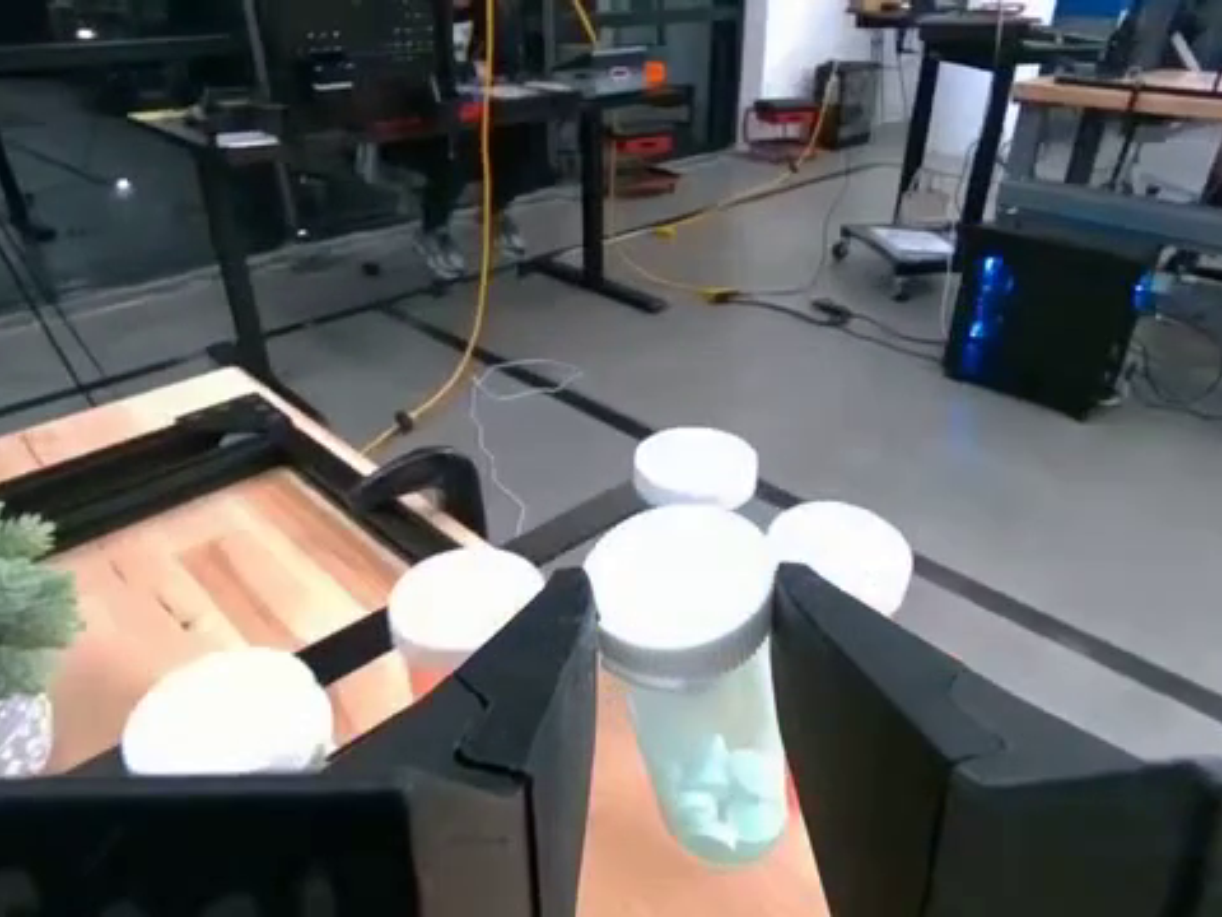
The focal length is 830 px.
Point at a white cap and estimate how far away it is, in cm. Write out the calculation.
Location: (831, 536)
Opposite edges: (782, 515), (909, 580)
Size in pixels = sqrt((909 - 782)^2 + (580 - 515)^2) = 143 px
Real size ≈ 2.6 cm
Depth = focal length * real size / size in pixels = 830 * 2.6 / 143 = 15.1 cm
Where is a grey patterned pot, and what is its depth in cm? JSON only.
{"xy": [16, 742], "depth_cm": 32.2}
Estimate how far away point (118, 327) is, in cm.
293.6
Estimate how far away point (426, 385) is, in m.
2.50
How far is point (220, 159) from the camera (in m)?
1.97
